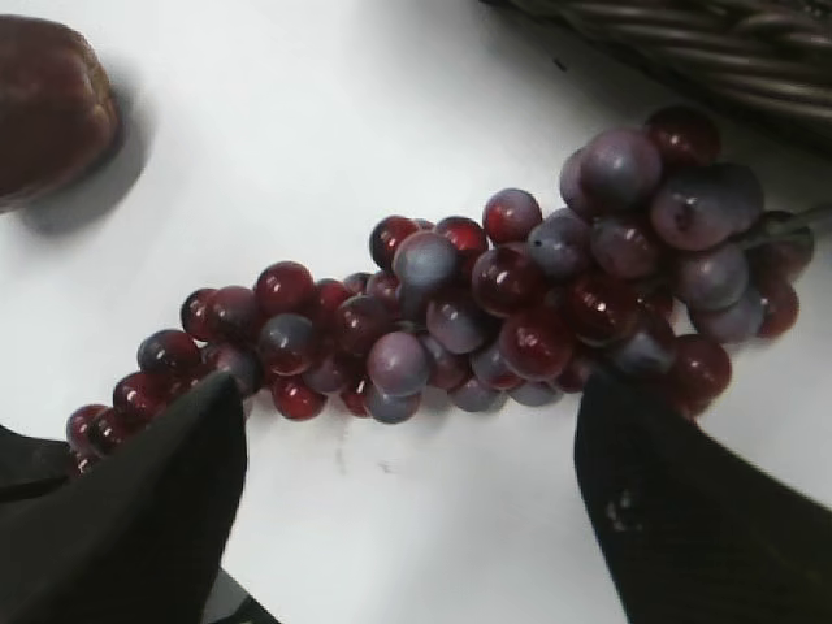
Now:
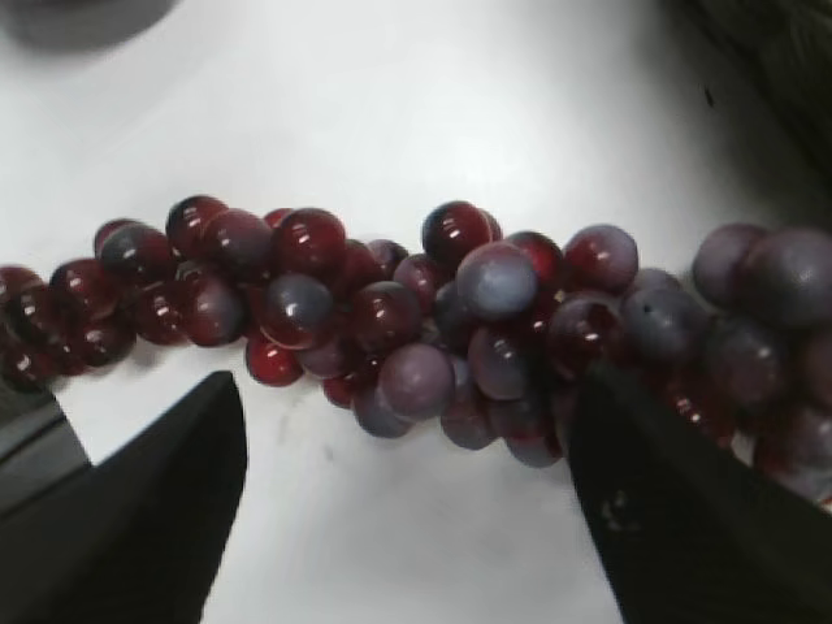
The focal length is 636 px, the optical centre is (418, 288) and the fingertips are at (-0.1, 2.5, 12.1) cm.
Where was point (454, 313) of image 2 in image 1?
[410, 301]
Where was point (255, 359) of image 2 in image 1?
[282, 402]
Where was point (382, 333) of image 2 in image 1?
[358, 336]
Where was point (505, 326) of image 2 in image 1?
[446, 293]
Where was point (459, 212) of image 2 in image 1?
[391, 224]
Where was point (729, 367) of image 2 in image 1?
[609, 255]
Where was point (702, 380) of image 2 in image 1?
[602, 275]
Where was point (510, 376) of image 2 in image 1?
[460, 329]
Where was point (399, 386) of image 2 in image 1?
[382, 368]
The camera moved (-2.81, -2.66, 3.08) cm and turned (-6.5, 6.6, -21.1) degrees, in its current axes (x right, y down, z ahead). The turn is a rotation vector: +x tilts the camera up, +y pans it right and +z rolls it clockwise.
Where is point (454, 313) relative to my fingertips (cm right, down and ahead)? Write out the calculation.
Same point in image 1: (410, 301)
Lens distortion: small
Corrected for the turn = (410, 301) rotated by (6.5, -6.6, 21.1) degrees = (347, 213)
Shift in x = 347 − 454 = -107 px
Pixels from centre = 347 − 418 = -71 px
Depth = (focal length × move right − pixels from centre × move ahead) / shift = (636 × (-2.81) − (-71) × 3.08) / (-107) = (-1787.16 − (-218.68)) / (-107) = -1568.48 / (-107) = 14.7 cm
Right of the camera = (x − centre x) × depth / focal length = (454 − 418) × 14.7 / 636 = 0.8 cm
Down from the camera = (y − centre y) × depth / focal length = (313 − 288) × 14.7 / 636 = 0.6 cm
From the fingertips = (right, down, depth) − fingertips = (0.8, 0.6, 14.7) − (-0.1, 2.5, 12.1) = (0.9, -1.9, 2.6) cm
If I closed now, would that point be between the fingertips? no
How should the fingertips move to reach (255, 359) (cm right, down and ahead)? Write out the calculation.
Same point in image 1: (282, 402)
Lens distortion: small
Corrected for the turn = (282, 402) rotated by (6.5, -6.6, 21.1) degrees = (186, 262)
Shift in y = 262 − 359 = -97 px
Pixels from centre = 262 − 288 = -26 px
Depth = (focal length × move down − pixels from centre × move ahead) / shift = (636 × (-2.66) − (-26) × 3.08) / (-97) = (-1691.76 − (-80.08)) / (-97) = -1611.68 / (-97) = 16.6 cm
Right of the camera = (x − centre x) × depth / focal length = (255 − 418) × 16.6 / 636 = -4.3 cm
Down from the camera = (y − centre y) × depth / focal length = (359 − 288) × 16.6 / 636 = 1.9 cm
From the fingertips = (right, down, depth) − fingertips = (-4.3, 1.9, 16.6) − (-0.1, 2.5, 12.1) = (-4.2, -0.6, 4.5) cm
If I closed now, would that point be between the fingertips? no
